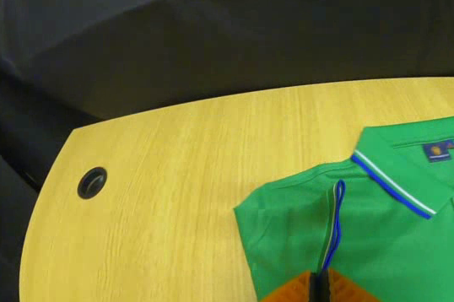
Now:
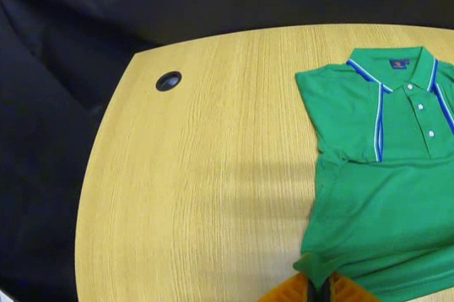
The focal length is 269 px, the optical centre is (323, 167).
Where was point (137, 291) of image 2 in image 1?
out of view
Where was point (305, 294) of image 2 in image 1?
on the gripper
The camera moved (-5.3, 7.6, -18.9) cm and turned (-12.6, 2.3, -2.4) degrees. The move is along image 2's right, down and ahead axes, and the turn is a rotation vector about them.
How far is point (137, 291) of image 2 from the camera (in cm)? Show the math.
Match in image 1: out of view, so can't triangulate
Depth by eye ≈ 26.4 cm
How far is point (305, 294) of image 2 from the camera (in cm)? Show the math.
Match in image 1: it moves with the camera, so can't triangulate
Depth by eye ≈ 11.7 cm
